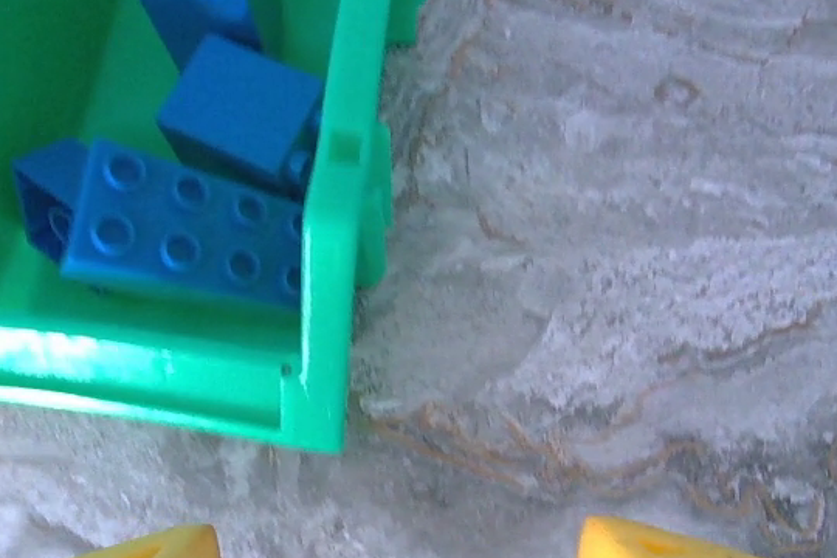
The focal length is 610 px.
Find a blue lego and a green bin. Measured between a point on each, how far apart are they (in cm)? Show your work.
Blue lego: at (165, 228), depth: about 14.9 cm
Green bin: at (30, 48), depth: about 17.1 cm
Offset in the image plane: about 7.3 cm
Depth offset = 17.1 - 14.9 = 2.2 cm
Straight-line distance = sqrt(offset in the image plane^2 + depth offset^2) = sqrt(7.3^2 + 2.2^2) = 7.6 cm
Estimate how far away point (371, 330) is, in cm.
18.9
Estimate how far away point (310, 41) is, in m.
0.212
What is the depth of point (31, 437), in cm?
18.4
